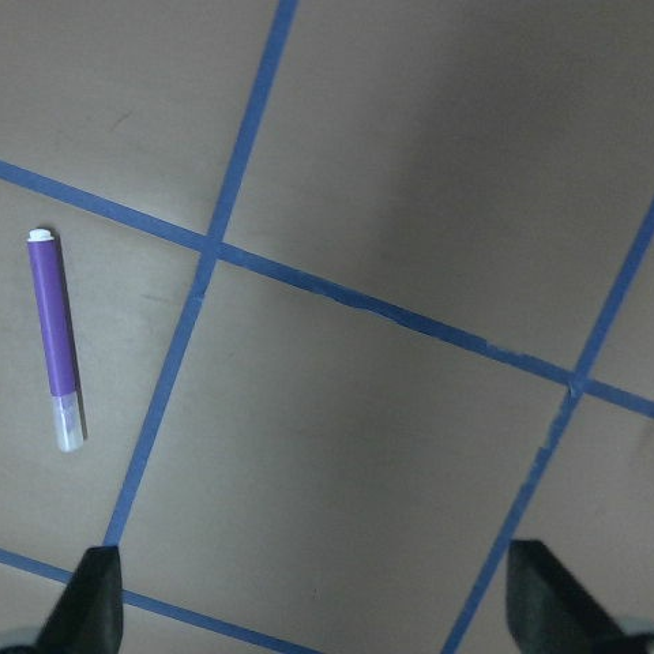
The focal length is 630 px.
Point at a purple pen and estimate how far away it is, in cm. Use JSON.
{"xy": [44, 252], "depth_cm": 36.0}
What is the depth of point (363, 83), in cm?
35.3
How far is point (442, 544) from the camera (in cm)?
41.7
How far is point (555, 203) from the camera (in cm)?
36.9
